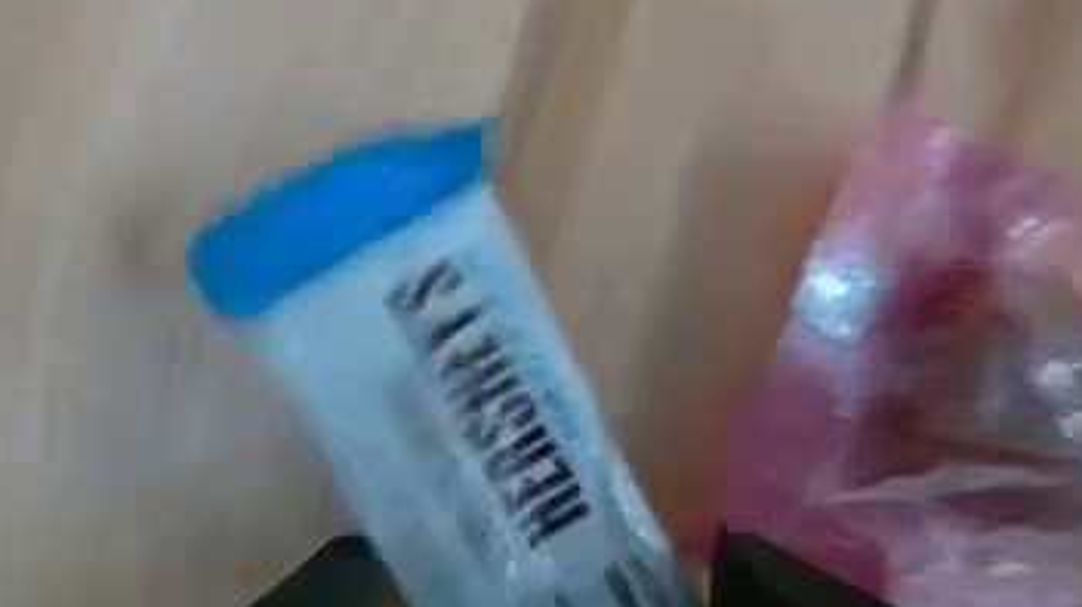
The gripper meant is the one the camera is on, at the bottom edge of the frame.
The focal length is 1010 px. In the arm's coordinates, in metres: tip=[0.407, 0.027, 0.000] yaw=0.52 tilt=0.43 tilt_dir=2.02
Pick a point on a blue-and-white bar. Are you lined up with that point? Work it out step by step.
Blue-and-white bar: at (497, 537)
Where the gripper would land: (576, 592)
Error right in the picture ≈ -0.009 m
Error up in the picture ≈ 0.006 m
Picture right, in the arm's axes = (cos(yaw), sin(yaw)) = (cos(0.52), sin(0.52)) = (0.868, 0.497)
Picture up, in the arm's axes = (-sin(yaw), cos(yaw)) = (-0.497, 0.868)
Move = error right * picture right + error up * picture up = -0.009 * (0.868, 0.497) + 0.006 * (-0.497, 0.868) = (-0.011, 0.001) m
Goal = tip + move = (0.407, 0.027) + (-0.011, 0.001) = (0.396, 0.028) m
Distance to move = sqrt((-0.011)^2 + 0.001^2) = 0.011 m
Lined up (within 0.02 m)? 0.011 < 0.02, so yes
